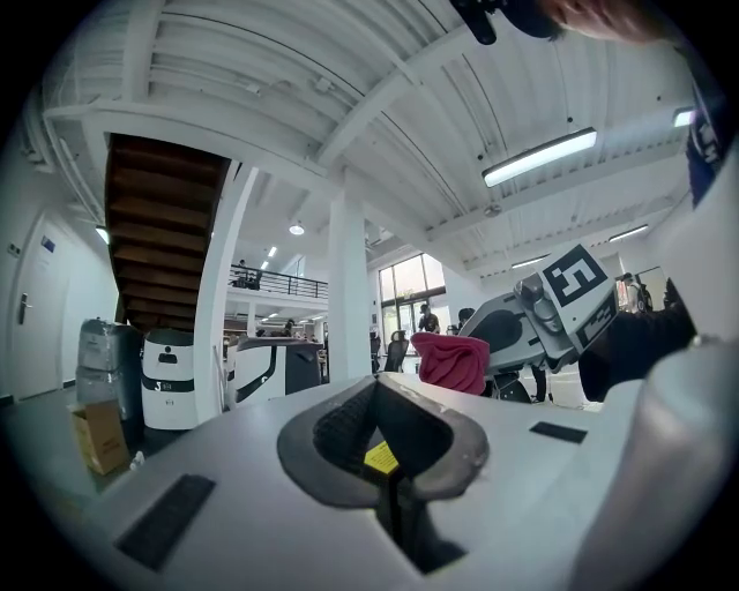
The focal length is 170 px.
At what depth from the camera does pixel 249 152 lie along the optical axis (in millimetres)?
937

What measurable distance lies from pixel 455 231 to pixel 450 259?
1.09 m

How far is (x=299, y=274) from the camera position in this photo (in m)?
7.23

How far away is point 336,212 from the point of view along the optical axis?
147.4 centimetres

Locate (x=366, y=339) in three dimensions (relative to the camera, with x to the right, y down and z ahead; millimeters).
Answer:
(-48, 348, 1222)

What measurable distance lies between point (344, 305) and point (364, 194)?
1.17m

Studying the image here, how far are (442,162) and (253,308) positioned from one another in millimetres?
6446

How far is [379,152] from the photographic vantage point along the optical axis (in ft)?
4.46

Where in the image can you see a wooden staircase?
(162, 231)

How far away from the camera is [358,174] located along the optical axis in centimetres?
158.8

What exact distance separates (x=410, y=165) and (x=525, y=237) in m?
2.89

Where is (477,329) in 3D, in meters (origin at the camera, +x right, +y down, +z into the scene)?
(0.139, 0.051, 0.211)

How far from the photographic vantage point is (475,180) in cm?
162.5

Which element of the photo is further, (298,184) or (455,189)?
(455,189)

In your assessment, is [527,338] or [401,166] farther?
[401,166]

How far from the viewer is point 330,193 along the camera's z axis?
1.49 m

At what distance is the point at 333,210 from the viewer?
5.032 feet

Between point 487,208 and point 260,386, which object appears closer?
point 260,386
